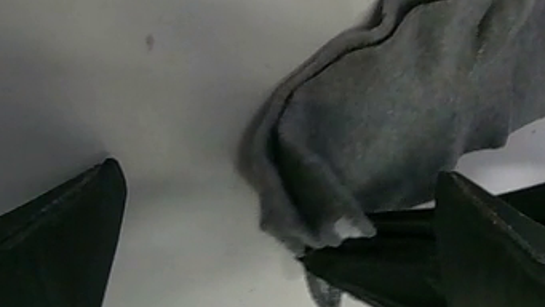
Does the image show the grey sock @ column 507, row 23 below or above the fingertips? above
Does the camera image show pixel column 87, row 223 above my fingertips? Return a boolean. false
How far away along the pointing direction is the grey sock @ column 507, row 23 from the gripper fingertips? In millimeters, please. 73
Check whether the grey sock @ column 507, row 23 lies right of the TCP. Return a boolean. true
